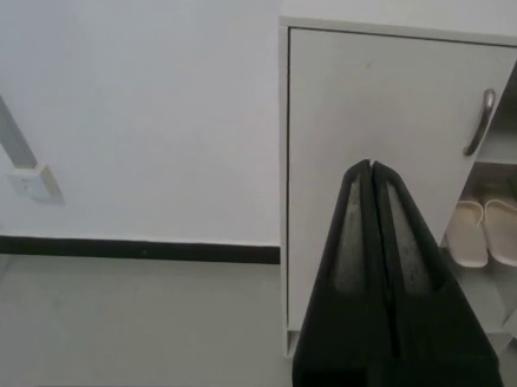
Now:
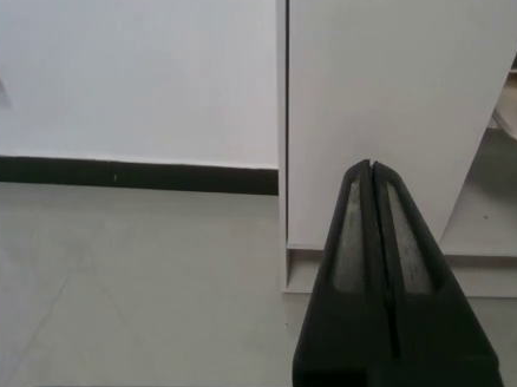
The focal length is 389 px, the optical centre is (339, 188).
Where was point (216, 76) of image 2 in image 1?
[231, 185]
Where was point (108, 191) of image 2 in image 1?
[139, 262]
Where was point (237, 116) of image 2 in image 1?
[247, 210]
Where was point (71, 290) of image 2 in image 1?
[118, 354]
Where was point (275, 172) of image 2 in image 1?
[277, 249]
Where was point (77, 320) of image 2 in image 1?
[125, 380]
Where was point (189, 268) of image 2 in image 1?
[210, 333]
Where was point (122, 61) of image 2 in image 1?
[156, 176]
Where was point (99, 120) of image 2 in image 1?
[135, 213]
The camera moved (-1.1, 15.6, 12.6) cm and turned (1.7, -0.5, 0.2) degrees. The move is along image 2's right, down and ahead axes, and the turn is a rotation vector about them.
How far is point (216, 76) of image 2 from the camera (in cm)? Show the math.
Match in image 1: (231, 185)
Lens distortion: small
Corrected for the turn = (231, 185) rotated by (-1.7, 0.5, -0.2) degrees = (235, 197)
Shift in y = 197 - 76 = 121 px
Pixels from centre = 197 - 188 = 9 px
Depth = (focal length × move down - pixels from centre × move ahead) / shift = (389 × 15.6 - 9 × 12.6) / 121 = (6068.4 - 113.4) / 121 = 5955 / 121 = 49.2 cm
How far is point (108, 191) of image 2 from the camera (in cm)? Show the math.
Match in image 1: (139, 262)
Lens distortion: small
Corrected for the turn = (139, 262) rotated by (-1.7, 0.5, -0.2) degrees = (142, 274)
Shift in y = 274 - 191 = 83 px
Pixels from centre = 274 - 188 = 86 px
Depth = (focal length × move down - pixels from centre × move ahead) / shift = (389 × 15.6 - 86 × 12.6) / 83 = (6068.4 - 1083.6) / 83 = 4984.8 / 83 = 60.1 cm
